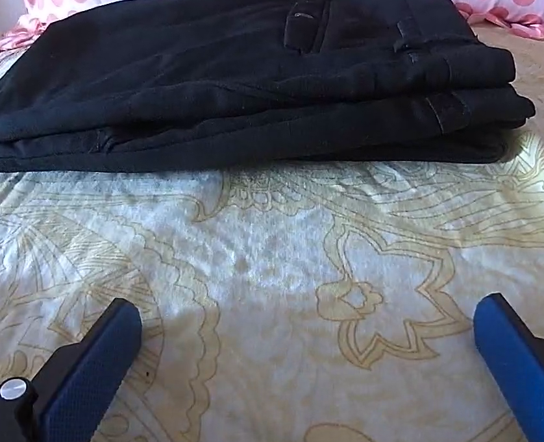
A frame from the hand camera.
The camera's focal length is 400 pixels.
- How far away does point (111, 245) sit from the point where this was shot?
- 15.0 cm.
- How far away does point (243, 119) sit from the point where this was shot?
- 15.8 cm.
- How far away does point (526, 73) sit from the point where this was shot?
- 24.9 cm.
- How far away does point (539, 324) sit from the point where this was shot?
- 10.6 cm.
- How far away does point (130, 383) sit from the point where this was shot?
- 10.7 cm.
